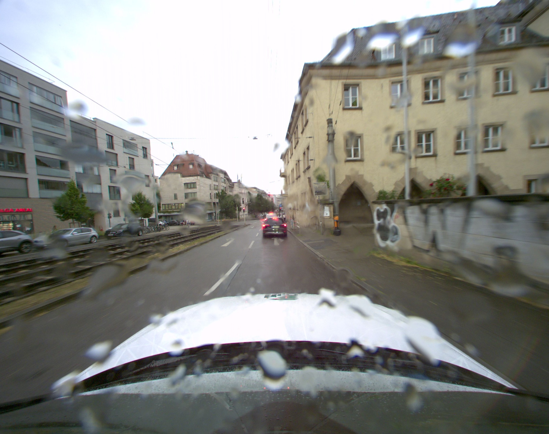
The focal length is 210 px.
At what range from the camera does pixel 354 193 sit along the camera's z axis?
19.3 metres

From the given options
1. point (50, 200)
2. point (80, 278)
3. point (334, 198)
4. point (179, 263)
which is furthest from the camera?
point (50, 200)

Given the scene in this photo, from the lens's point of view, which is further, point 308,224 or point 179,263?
point 308,224

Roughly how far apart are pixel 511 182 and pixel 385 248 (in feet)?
52.3

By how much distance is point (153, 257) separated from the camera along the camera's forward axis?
7.83 m

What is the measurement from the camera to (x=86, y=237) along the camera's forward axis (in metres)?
17.3

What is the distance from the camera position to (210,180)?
72.2 m

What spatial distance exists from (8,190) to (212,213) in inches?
2001

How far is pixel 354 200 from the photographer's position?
1935 centimetres

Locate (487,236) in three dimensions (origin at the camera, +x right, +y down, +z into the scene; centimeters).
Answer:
(365, 35, 358)

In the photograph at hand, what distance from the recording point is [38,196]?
2523 cm

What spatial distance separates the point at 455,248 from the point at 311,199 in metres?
14.6

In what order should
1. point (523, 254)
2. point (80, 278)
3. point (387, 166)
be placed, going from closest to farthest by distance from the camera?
point (523, 254) → point (80, 278) → point (387, 166)

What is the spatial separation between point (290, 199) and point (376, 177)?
1965 cm

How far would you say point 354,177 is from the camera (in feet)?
51.9

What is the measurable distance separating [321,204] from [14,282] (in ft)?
44.4

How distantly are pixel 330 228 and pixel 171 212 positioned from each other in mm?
64694

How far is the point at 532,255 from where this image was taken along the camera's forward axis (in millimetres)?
2951

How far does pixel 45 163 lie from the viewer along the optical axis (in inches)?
1088

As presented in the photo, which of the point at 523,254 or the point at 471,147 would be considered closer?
the point at 523,254

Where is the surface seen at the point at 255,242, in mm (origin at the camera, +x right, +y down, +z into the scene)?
(-1360, 1592, 12333)

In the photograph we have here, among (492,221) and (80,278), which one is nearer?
(492,221)

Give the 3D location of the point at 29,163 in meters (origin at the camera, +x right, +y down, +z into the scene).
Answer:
(-29.81, -6.23, 24.60)
